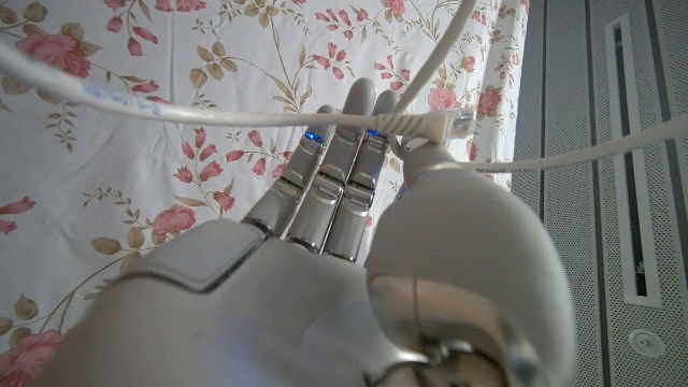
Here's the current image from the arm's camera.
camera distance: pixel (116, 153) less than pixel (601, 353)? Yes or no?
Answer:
Yes
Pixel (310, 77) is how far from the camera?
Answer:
37.3 centimeters
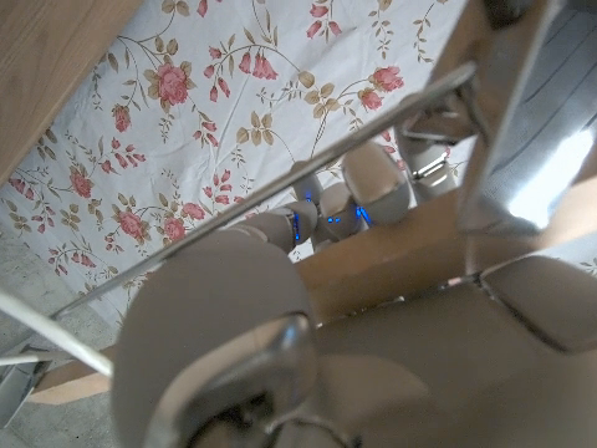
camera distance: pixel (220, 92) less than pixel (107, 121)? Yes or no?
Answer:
Yes
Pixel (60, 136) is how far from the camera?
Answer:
57.9 centimeters
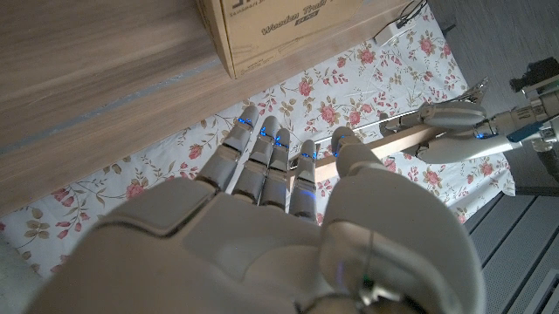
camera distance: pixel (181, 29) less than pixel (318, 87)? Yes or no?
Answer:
Yes
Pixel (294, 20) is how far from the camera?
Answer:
21.0 centimeters
